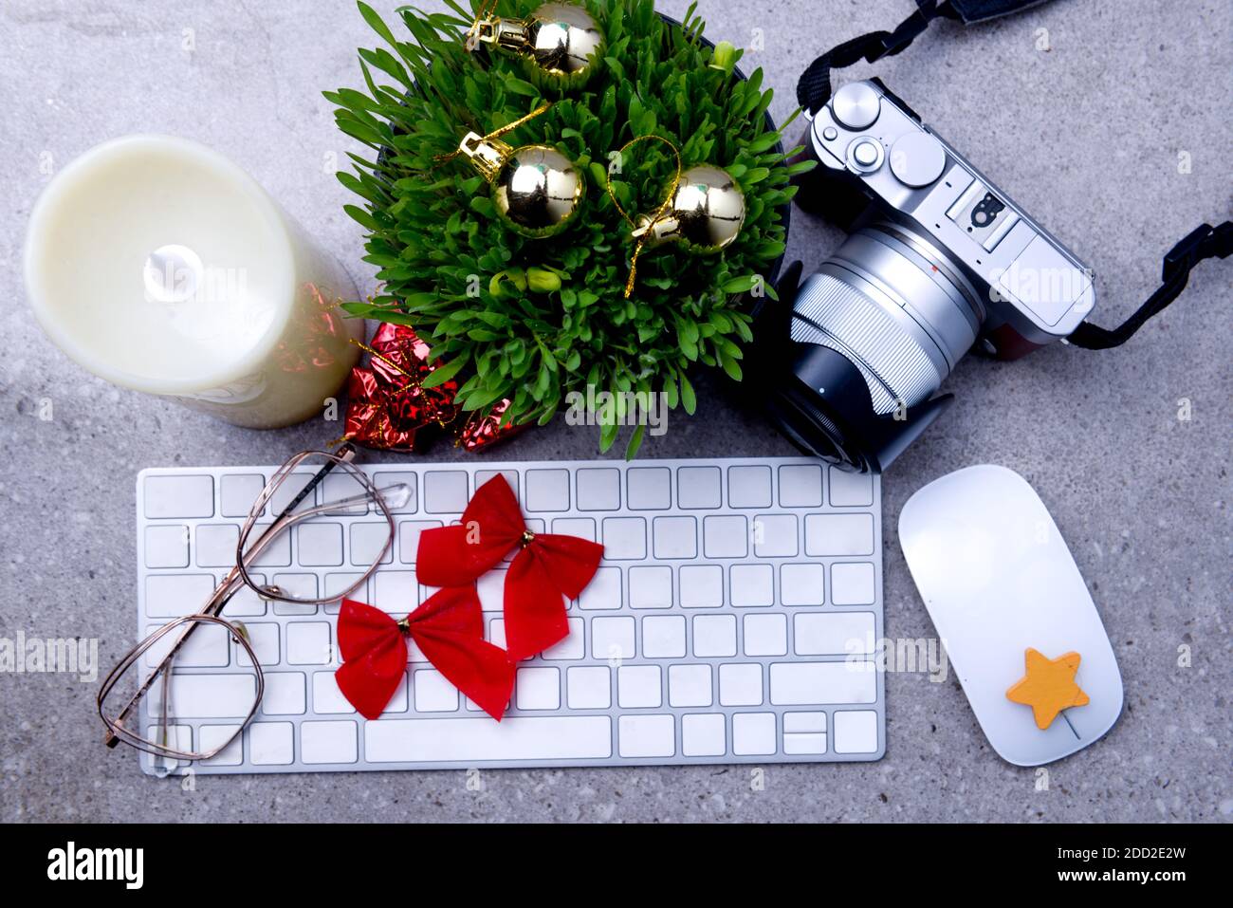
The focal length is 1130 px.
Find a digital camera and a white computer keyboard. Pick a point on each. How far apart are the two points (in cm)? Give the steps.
Digital camera: pixel (903, 283), depth ≈ 38.7 cm
White computer keyboard: pixel (636, 656), depth ≈ 41.9 cm
Gap across the image ≈ 16.2 cm
Depth gap = 41.9 − 38.7 = 3.2 cm
Total distance = √(gap across the image² + depth gap²) = √(16.2² + 3.2²) = 16.5 cm
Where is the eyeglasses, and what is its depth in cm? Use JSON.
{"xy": [233, 636], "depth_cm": 41.5}
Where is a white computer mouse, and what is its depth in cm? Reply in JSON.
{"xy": [1012, 615], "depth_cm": 42.1}
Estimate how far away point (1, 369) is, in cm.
43.2
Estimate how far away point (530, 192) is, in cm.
29.8
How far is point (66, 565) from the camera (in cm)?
43.1
